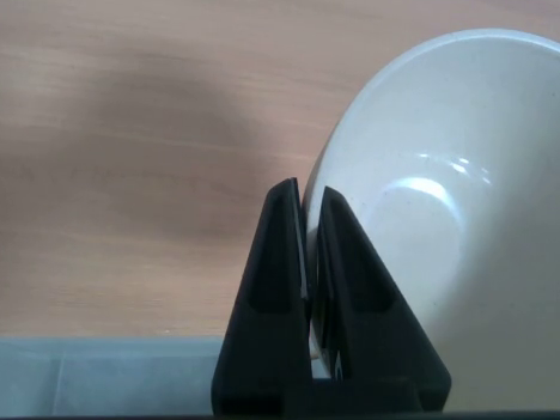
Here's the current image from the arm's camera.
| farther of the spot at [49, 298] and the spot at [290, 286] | the spot at [49, 298] |
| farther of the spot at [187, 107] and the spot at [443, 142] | the spot at [187, 107] |
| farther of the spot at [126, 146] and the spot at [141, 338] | the spot at [126, 146] |
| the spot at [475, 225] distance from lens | 167 mm |
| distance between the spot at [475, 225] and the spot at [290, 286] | 120 mm |
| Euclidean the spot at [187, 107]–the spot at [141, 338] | 167 mm |
